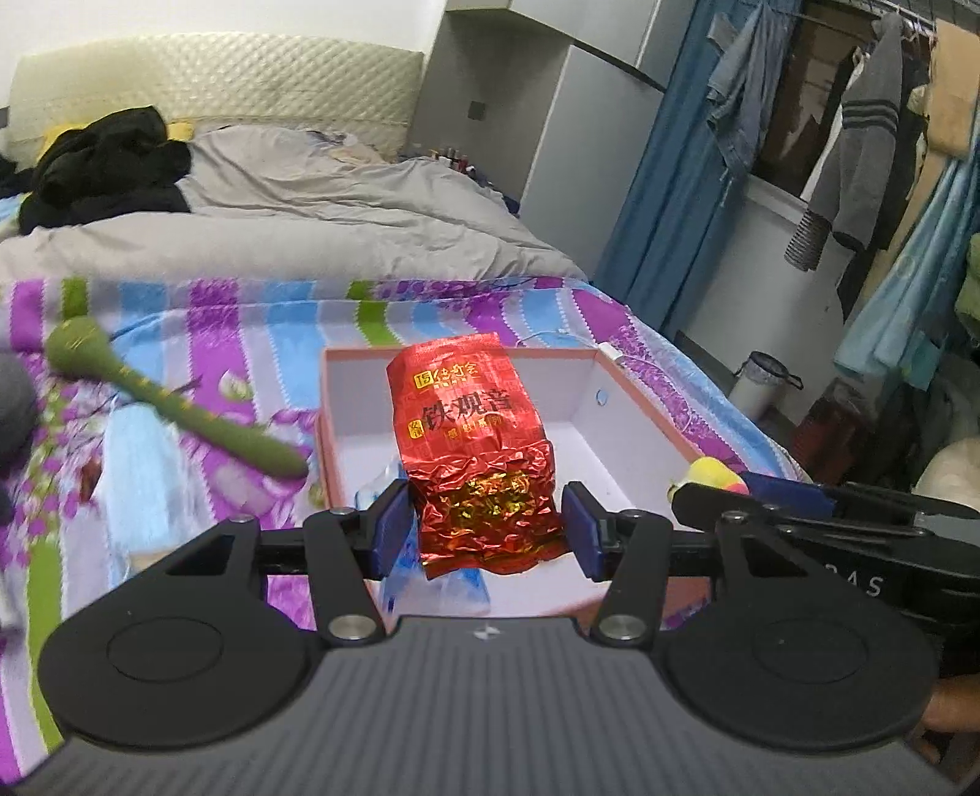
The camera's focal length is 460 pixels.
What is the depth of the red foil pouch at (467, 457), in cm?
15.5
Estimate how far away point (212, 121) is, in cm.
132.0
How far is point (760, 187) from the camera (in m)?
1.793
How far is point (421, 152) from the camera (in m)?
1.938
